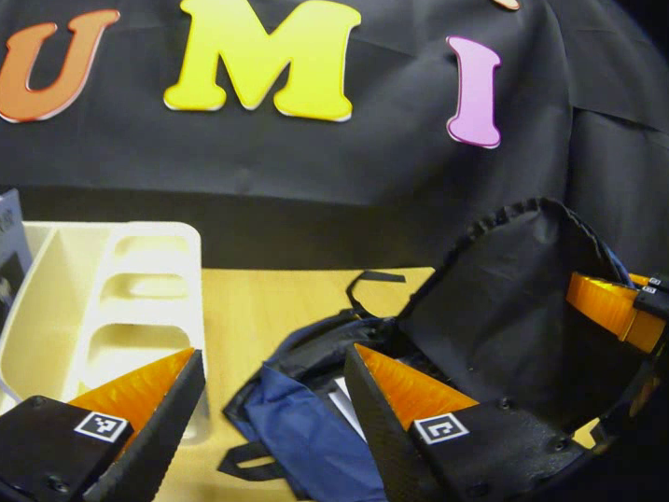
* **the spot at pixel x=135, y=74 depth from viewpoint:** 343 mm
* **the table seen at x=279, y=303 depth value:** 507 mm
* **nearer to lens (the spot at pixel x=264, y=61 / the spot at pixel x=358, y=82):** the spot at pixel x=264, y=61
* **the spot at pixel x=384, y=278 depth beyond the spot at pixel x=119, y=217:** 210 mm
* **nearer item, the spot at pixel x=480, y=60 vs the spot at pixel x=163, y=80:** the spot at pixel x=163, y=80
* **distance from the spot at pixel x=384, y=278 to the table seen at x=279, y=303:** 253 mm
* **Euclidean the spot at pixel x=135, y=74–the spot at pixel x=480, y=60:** 717 mm
